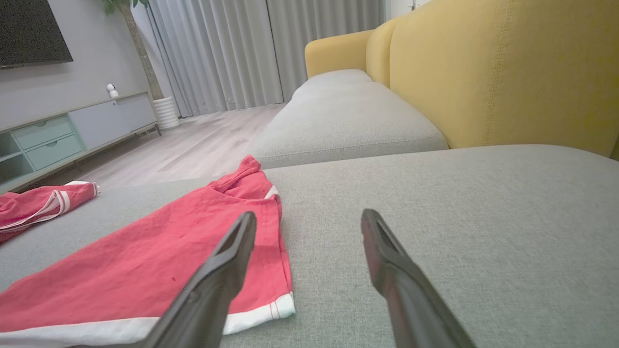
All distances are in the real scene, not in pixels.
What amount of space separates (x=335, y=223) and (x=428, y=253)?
0.097m

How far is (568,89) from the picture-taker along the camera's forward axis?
509mm

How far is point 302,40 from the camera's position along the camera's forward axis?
3.616 meters

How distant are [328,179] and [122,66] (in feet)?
11.769

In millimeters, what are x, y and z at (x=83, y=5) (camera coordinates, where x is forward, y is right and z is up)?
(2558, -2222, 1669)

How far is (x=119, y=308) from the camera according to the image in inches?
7.40

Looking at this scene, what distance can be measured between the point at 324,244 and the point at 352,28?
12.588ft

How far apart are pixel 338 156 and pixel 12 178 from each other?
2.247 meters

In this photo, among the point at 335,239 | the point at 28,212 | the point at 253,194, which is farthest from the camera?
the point at 28,212

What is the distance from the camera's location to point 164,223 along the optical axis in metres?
0.276

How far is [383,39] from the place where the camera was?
165.8 cm

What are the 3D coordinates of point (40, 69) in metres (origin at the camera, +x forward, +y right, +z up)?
(2.091, -2.218, 0.874)

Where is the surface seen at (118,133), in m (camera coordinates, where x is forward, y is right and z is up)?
(2.480, -1.826, 0.393)

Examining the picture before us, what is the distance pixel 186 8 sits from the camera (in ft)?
11.534

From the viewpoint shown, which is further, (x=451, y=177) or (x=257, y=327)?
(x=451, y=177)

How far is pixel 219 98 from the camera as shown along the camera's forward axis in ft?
13.069

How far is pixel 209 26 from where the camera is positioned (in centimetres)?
359.1

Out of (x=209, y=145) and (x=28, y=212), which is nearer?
(x=28, y=212)

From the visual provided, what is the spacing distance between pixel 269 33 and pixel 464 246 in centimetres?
393.9

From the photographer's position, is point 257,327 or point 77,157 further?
point 77,157

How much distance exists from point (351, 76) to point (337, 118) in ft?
4.716

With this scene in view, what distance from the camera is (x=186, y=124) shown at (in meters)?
3.527

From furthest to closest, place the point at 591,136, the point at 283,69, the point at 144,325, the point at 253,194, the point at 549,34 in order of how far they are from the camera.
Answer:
1. the point at 283,69
2. the point at 591,136
3. the point at 549,34
4. the point at 253,194
5. the point at 144,325
